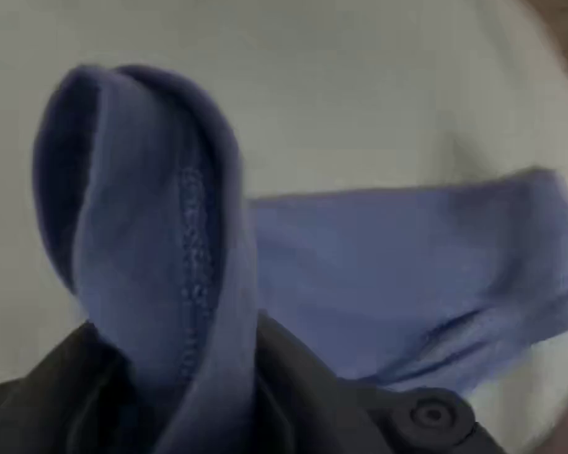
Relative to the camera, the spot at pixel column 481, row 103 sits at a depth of 16 inches.
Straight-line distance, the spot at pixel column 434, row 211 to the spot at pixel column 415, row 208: 1 inch.
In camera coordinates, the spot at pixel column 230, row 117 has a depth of 9 inches.
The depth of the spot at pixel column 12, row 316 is 6 inches.
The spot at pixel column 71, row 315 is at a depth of 6 inches.
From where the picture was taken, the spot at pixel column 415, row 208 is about 11 inches away.
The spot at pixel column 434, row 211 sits 12 inches from the camera.
